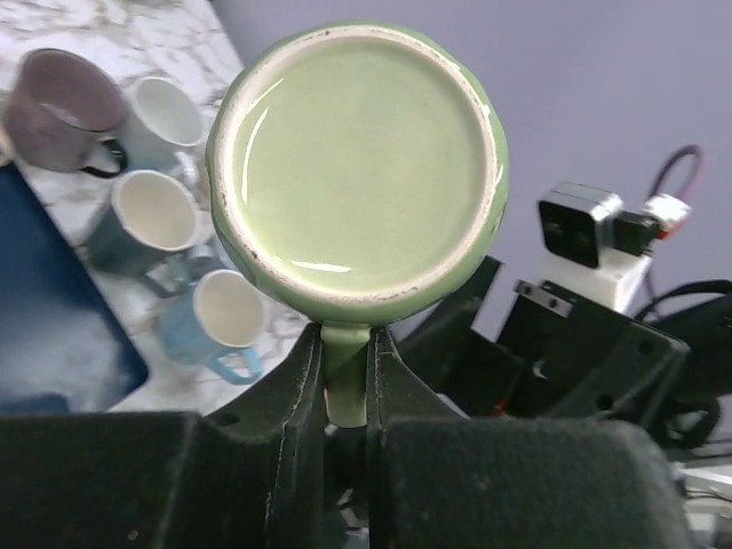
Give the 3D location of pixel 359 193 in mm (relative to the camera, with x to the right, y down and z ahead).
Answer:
(-2, -22, 115)

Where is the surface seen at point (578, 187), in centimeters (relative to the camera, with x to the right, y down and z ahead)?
(12.2, -5.4, 26.0)

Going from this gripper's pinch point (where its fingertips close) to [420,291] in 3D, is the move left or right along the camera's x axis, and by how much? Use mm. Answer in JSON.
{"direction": "right", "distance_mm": 19}

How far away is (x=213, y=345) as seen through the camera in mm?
428

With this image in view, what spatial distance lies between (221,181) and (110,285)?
43.4cm

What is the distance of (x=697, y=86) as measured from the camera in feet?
1.726

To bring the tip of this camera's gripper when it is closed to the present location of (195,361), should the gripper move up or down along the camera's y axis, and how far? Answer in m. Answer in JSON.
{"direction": "down", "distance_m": 0.068}

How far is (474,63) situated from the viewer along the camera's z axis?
641mm

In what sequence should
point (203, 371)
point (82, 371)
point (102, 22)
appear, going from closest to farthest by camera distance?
point (82, 371), point (203, 371), point (102, 22)

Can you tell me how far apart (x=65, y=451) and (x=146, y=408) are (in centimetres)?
48.7

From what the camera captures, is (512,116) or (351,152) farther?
(512,116)

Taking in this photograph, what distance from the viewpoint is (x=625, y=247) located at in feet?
0.817

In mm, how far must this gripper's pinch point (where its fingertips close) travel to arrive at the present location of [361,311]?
38

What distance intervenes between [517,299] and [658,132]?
0.431 meters

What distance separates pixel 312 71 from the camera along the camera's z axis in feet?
0.380

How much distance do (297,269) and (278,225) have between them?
12 millimetres

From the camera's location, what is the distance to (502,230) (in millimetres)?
698

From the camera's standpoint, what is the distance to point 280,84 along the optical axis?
11.6cm

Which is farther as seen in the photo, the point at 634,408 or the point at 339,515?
the point at 339,515

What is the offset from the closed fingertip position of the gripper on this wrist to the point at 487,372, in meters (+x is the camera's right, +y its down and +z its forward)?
(0.082, 0.040, 0.137)

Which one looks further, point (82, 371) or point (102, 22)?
point (102, 22)

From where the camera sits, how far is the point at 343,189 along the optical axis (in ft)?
0.378

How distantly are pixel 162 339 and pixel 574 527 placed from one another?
0.508 meters

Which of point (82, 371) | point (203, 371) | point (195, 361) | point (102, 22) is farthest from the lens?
point (102, 22)

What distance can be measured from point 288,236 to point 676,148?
24.43 inches

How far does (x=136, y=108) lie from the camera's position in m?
0.470

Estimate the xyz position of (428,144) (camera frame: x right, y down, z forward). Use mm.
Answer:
(15, -35, 116)
